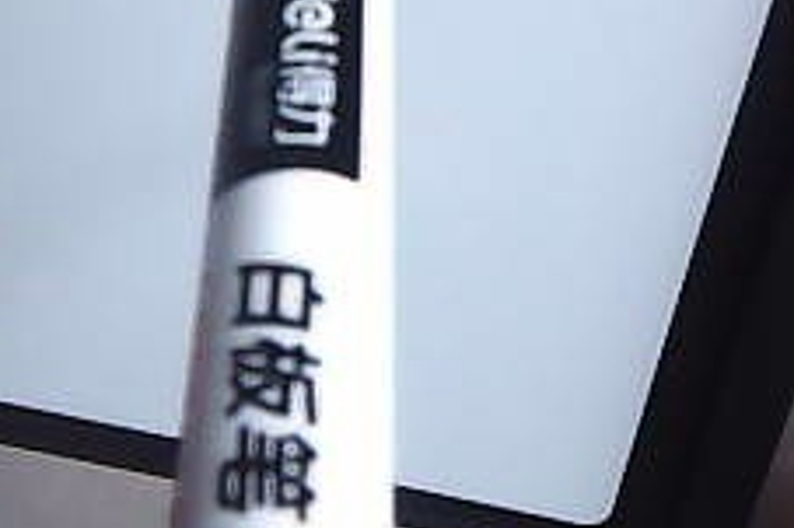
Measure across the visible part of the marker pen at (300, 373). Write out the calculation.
Real size ≈ 1.4 cm
Endpoints: (189, 360), (391, 384)
Apparent size = √((391 − 189)² + (384 − 360)²) = 203 px
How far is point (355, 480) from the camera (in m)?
0.101
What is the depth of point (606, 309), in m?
0.464
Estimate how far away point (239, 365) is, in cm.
10.4
